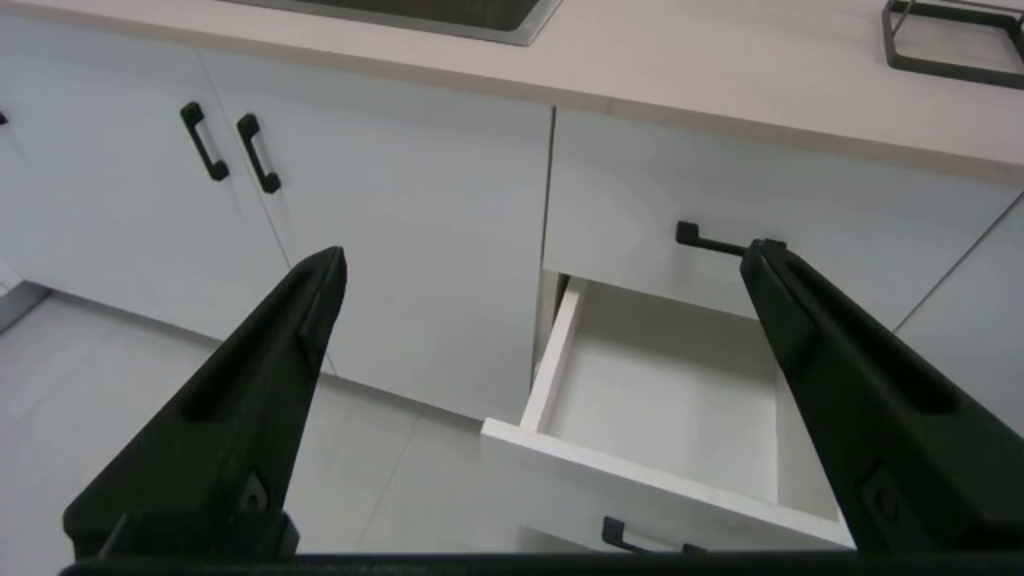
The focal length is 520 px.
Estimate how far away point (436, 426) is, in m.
1.044
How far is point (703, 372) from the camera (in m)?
0.742
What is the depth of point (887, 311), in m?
0.528
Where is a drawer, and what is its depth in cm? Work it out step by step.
Location: (884, 223)
Edge pixels: (551, 194), (952, 264)
Apparent size = √((952 − 551)² + (264 − 194)²) = 407 px
True size ≈ 37.4 cm
Distance from the camera = focal length × true size / apparent size = 520 × 37.4 / 407 = 47.8 cm
